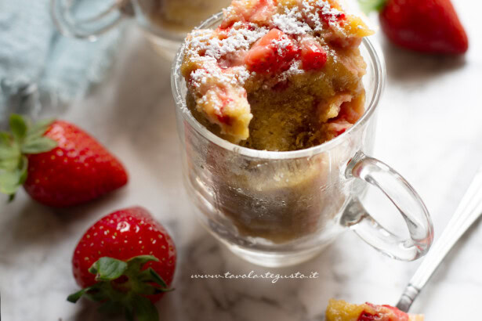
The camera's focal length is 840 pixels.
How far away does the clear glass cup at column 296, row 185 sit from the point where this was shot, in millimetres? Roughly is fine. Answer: About 322 mm
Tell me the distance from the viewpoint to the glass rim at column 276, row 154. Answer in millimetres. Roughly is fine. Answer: About 312 mm
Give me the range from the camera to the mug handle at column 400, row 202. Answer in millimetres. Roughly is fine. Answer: About 323 mm
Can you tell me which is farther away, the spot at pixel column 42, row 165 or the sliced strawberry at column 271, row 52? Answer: The spot at pixel column 42, row 165
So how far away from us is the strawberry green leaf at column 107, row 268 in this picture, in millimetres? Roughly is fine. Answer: About 355 mm
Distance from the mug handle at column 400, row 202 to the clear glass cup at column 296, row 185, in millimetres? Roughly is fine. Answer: About 41 mm
